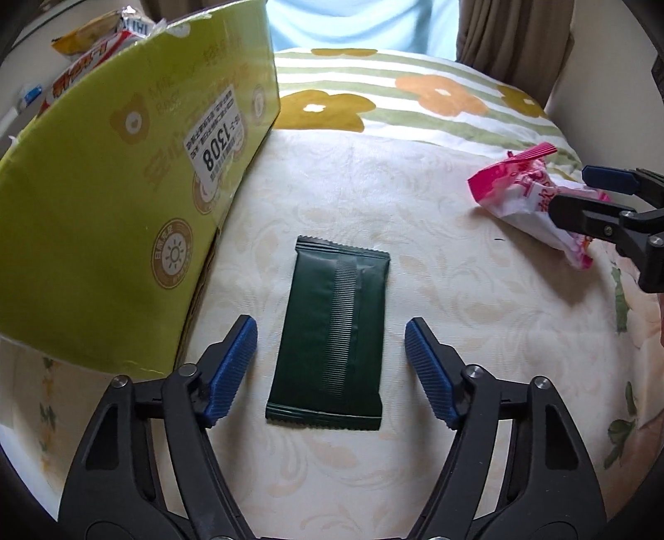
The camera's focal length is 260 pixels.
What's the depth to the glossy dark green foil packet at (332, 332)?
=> I'd say 12.2 centimeters.
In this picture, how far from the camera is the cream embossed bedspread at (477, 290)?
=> It's about 13.7 centimeters away.
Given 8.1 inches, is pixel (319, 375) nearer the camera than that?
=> yes
